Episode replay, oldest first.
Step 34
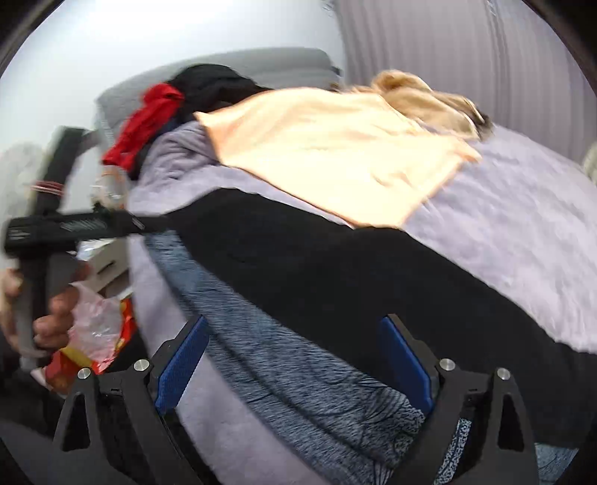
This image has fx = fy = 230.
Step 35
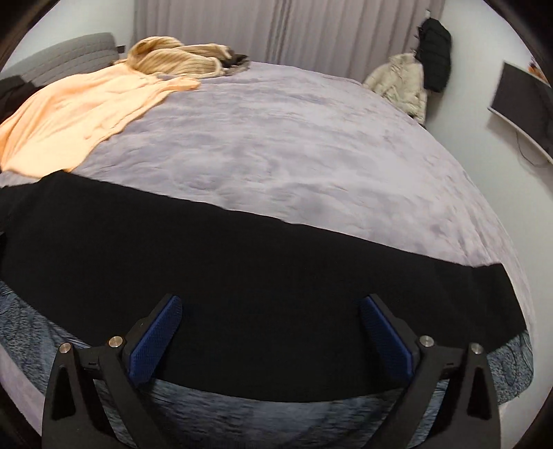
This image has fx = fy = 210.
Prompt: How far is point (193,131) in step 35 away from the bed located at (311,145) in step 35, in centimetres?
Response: 17.4 cm

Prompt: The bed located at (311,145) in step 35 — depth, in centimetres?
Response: 26.7 cm

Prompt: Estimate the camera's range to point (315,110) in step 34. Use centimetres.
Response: 58.8 cm

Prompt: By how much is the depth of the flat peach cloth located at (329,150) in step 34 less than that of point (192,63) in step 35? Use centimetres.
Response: 7.9 cm

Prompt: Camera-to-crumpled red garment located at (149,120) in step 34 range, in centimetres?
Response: 57.4 cm

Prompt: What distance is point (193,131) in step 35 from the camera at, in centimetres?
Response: 27.4 cm

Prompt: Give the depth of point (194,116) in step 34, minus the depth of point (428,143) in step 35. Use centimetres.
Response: 19.2 cm

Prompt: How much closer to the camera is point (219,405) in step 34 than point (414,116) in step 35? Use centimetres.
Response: 103.6 cm

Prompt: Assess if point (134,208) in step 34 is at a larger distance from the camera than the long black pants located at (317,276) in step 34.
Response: yep

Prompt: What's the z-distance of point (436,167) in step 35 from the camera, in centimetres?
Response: 32.0 cm

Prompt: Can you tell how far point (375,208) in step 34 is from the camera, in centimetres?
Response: 30.7 cm

